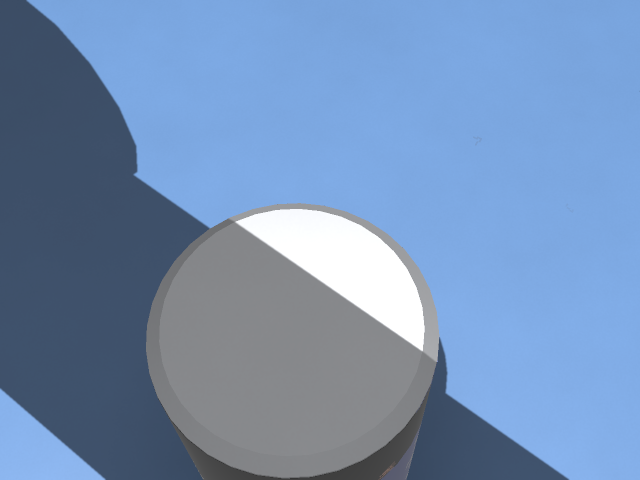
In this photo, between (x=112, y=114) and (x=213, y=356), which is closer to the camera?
(x=213, y=356)

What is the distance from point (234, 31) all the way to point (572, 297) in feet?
0.611

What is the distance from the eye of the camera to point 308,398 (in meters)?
0.226

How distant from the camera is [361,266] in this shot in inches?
9.51

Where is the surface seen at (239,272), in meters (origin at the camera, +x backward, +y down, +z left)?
(-0.241, 0.008, 0.021)

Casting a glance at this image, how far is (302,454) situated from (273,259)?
0.051 metres

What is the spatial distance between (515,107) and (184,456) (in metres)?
0.196

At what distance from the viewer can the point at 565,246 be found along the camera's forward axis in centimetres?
36.6

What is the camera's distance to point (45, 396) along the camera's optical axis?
342 millimetres

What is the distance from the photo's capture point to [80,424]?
0.337 m

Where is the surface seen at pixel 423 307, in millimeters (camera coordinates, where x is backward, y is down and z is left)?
(-236, 17, -26)

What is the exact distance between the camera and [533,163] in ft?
1.258

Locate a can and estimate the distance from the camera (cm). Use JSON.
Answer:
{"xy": [294, 347], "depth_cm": 23.2}

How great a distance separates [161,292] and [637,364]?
189 mm

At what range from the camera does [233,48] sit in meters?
0.414

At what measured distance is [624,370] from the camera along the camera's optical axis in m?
0.342

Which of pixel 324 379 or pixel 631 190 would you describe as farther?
pixel 631 190

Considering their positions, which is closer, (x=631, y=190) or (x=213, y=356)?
(x=213, y=356)
